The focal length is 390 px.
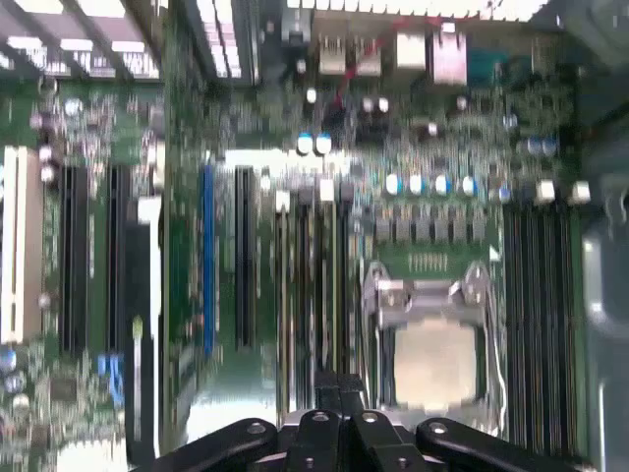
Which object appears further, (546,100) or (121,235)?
(546,100)

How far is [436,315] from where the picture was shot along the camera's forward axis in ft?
0.66

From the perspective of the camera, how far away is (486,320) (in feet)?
0.67

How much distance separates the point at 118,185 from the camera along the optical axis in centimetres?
18.8

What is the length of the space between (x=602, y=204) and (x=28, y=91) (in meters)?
0.30

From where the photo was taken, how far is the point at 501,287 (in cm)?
20.9

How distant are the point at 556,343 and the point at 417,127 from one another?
0.459 feet

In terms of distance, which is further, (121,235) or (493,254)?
(493,254)

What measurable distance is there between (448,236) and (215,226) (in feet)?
0.40

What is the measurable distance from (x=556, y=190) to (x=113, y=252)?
23.6cm

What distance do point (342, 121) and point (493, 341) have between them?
14.2 cm

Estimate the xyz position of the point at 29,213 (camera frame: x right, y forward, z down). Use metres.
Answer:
(-0.131, 0.177, -0.012)

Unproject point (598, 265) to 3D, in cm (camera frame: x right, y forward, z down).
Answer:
(15.5, 21.0, 1.4)

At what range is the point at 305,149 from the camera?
201 mm

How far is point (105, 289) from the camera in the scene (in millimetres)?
185

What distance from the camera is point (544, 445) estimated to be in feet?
0.67

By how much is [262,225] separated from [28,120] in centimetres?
12.3

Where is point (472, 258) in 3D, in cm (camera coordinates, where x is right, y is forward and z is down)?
(8.5, 20.8, 0.9)

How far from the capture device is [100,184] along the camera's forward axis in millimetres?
188

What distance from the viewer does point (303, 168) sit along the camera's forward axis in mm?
201
